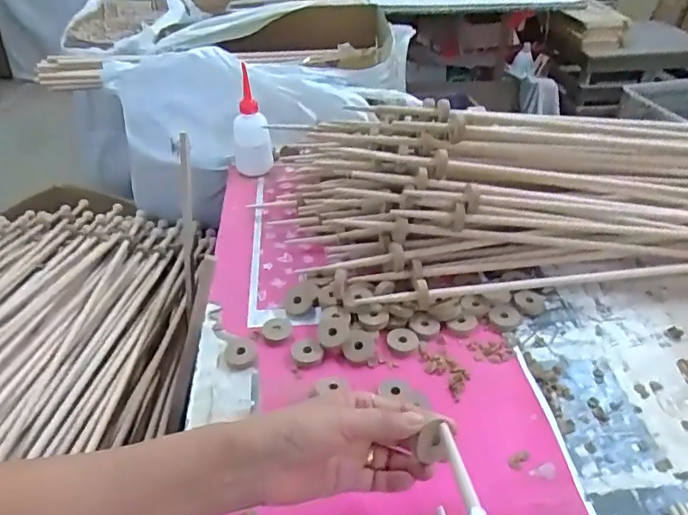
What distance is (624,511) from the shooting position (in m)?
0.463

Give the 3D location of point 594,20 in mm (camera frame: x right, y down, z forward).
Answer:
(902, -852, 1962)

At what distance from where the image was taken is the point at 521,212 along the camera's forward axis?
0.656m

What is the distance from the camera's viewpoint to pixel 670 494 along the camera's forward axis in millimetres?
474

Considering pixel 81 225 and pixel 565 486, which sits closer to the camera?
pixel 565 486

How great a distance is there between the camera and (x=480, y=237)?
0.655 meters

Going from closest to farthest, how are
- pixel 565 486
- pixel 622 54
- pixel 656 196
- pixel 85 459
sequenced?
pixel 85 459, pixel 565 486, pixel 656 196, pixel 622 54

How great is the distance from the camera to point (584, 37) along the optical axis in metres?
2.006

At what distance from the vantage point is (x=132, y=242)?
0.927 metres

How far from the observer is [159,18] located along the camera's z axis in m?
1.706

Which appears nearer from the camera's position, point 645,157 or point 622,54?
point 645,157

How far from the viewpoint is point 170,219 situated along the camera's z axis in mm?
1038

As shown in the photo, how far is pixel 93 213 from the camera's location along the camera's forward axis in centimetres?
106.0

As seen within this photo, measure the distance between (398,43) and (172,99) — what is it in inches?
17.90

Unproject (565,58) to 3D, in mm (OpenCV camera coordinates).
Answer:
(901, -808, 2219)

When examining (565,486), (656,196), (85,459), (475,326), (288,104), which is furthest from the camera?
(288,104)

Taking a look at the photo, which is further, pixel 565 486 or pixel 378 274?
pixel 378 274

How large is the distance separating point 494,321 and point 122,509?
43.5cm

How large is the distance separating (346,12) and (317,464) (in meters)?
1.021

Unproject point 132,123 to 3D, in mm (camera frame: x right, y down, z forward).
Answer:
(-380, -241, 980)

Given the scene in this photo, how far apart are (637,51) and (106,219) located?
1.978 metres

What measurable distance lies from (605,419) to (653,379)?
8.4 cm

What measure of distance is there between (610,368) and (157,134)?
81.7cm
